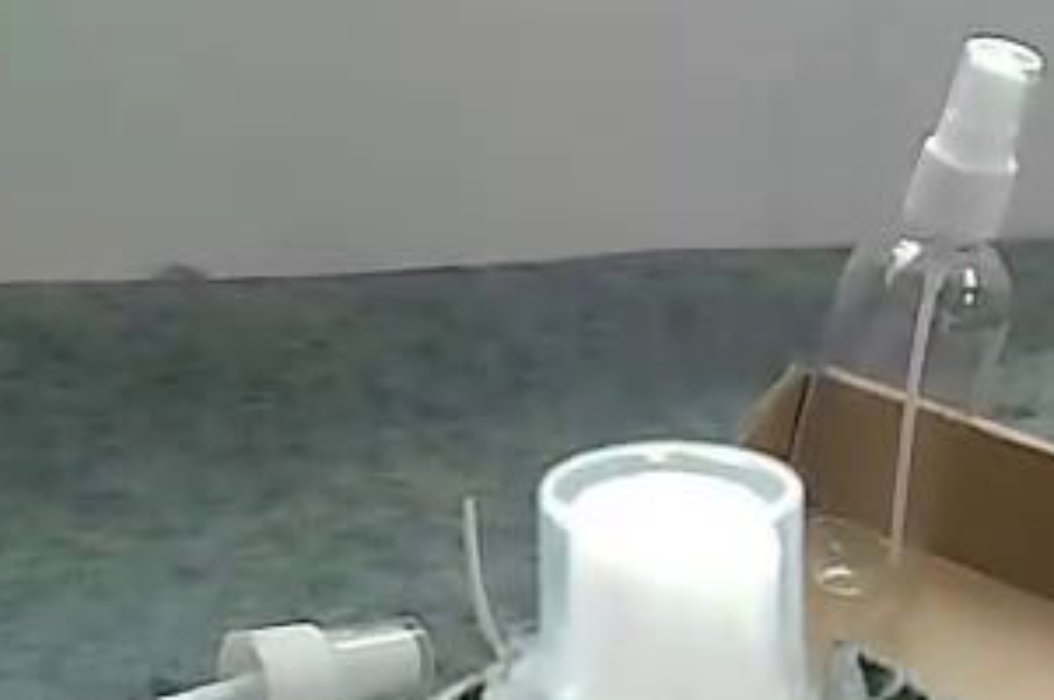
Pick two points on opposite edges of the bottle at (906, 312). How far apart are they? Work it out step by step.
True size ≈ 4.2 cm
Edges: (834, 296), (1005, 336)
Size in the image = √((1005 − 834)² + (336 − 296)²) = 176 px
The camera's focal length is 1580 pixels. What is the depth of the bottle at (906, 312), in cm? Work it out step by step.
Distance = focal length × true size ÷ size in the image = 1580 × 4.2 ÷ 176 = 37.7 cm
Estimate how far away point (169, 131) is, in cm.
47.1
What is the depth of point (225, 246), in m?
0.50
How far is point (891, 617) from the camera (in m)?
0.40
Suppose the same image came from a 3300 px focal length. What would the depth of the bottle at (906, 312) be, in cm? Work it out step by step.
Distance = focal length × true size ÷ size in the image = 3300 × 4.2 ÷ 176 = 78.8 cm
